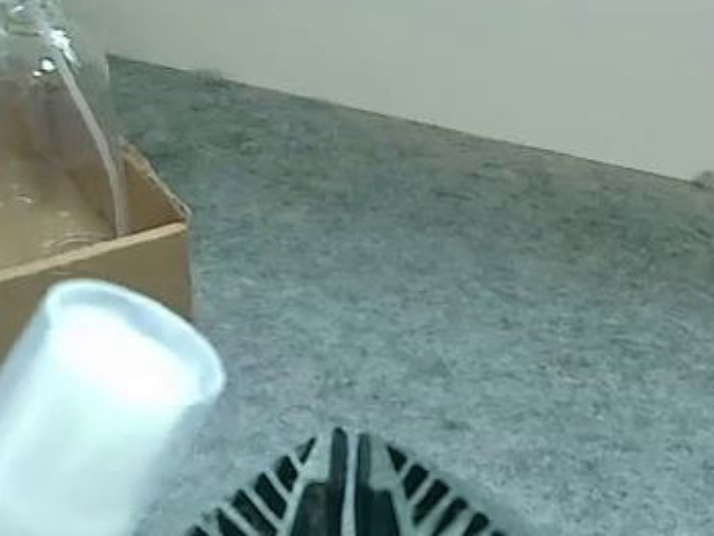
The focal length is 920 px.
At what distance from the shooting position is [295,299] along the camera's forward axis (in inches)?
13.88

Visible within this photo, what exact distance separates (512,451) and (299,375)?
77mm

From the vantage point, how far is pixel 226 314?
1.130ft

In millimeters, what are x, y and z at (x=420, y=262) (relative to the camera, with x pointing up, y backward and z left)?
(2, -378, -26)

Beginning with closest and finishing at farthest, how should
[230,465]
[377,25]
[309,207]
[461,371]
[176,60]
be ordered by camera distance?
[230,465] < [461,371] < [309,207] < [377,25] < [176,60]

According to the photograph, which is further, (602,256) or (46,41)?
(602,256)

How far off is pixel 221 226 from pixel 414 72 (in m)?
0.141

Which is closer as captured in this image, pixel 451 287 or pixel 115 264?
pixel 115 264

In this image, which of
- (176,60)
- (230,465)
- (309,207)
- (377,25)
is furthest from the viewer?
(176,60)

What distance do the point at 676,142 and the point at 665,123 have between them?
0.035ft

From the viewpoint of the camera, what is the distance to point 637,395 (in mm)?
318

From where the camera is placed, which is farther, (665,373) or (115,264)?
(665,373)

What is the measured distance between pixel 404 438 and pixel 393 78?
0.235m

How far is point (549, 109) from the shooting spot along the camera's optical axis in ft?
1.488

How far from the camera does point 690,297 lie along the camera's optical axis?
367 mm

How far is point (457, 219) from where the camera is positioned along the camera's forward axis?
40.6 centimetres

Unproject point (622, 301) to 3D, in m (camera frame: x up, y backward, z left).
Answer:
(-0.014, -0.364, -0.107)

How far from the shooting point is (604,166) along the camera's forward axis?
452mm

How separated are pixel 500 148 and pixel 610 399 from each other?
0.182 meters

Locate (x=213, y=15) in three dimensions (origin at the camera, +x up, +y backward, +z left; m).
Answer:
(0.133, -0.494, 0.075)

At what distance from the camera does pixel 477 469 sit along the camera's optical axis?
0.287m

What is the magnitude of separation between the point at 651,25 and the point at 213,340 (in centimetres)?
24.4

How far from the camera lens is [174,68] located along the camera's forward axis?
20.43 inches
